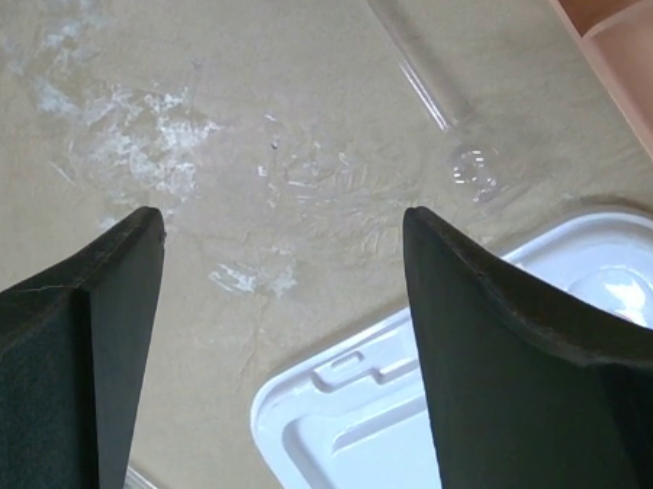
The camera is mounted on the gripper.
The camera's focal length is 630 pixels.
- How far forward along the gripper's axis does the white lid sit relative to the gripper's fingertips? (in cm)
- 0.8 centimeters forward.
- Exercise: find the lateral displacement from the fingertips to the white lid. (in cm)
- Something like 2.5 centimeters right.
